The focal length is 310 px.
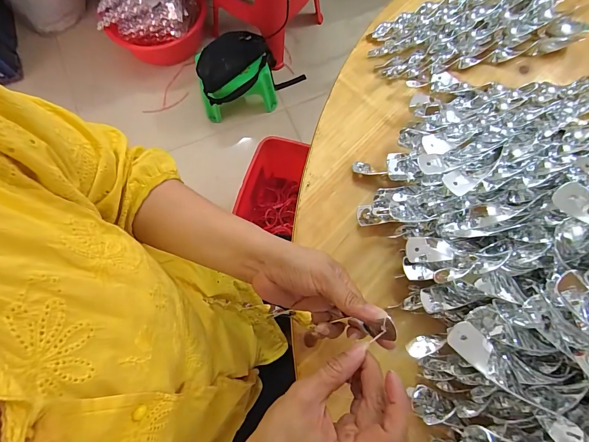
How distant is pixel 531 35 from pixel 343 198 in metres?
0.367

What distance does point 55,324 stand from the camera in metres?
0.183

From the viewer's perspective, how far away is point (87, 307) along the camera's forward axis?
202mm

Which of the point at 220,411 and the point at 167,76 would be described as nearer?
the point at 220,411

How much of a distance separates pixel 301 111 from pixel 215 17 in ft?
1.933

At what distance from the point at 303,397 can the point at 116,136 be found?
0.317 meters

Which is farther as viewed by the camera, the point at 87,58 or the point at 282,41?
the point at 87,58

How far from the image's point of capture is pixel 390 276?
0.367 metres

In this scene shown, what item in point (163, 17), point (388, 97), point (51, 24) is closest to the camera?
point (388, 97)

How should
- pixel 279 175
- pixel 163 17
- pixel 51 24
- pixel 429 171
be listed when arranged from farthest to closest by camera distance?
pixel 51 24
pixel 163 17
pixel 279 175
pixel 429 171

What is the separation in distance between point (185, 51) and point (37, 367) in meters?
1.465

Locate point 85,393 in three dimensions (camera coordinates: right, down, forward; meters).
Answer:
(-0.127, 0.105, 0.189)

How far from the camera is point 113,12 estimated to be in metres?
1.203

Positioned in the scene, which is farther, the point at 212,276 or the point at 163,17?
the point at 163,17

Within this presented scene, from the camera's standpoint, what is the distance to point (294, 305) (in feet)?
0.996

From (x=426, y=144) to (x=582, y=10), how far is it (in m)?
0.388

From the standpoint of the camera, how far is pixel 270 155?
99.6cm

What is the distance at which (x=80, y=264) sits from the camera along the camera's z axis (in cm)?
20.6

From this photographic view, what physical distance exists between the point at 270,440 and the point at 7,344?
168 mm

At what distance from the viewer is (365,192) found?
0.394 metres

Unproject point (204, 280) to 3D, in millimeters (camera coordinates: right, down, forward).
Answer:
(-132, 87, 454)

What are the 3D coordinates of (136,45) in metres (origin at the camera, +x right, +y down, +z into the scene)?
(-0.640, -0.709, 1.258)

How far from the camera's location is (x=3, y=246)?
0.167 m
